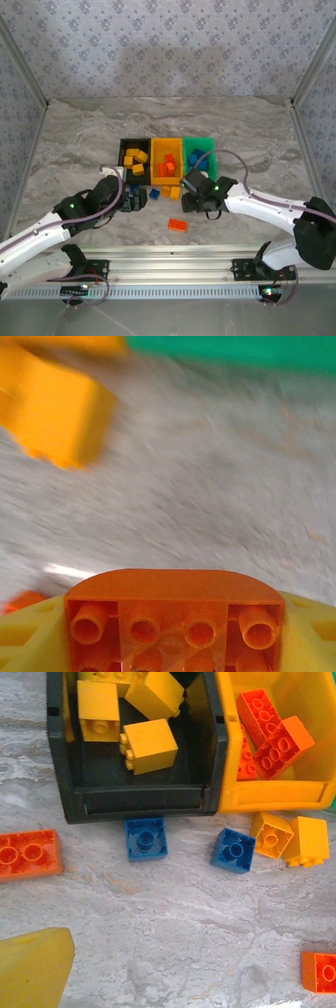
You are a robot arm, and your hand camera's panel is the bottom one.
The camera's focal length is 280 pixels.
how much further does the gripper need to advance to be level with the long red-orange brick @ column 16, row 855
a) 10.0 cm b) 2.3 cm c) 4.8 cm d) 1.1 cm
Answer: a
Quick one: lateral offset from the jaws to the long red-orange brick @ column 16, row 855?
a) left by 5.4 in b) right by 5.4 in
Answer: a
